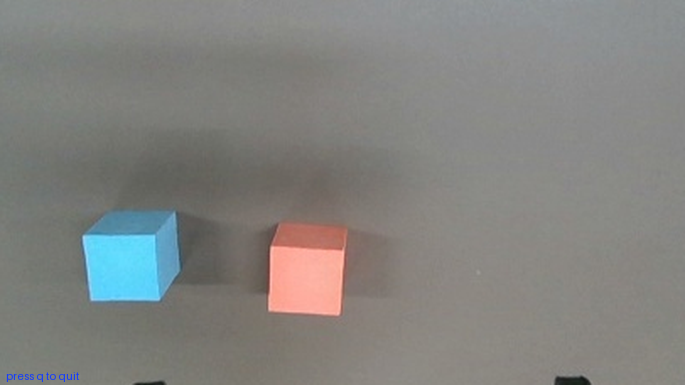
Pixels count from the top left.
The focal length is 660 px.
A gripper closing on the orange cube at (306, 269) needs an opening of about 64 millimeters.
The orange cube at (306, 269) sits 550 millimeters from the camera.
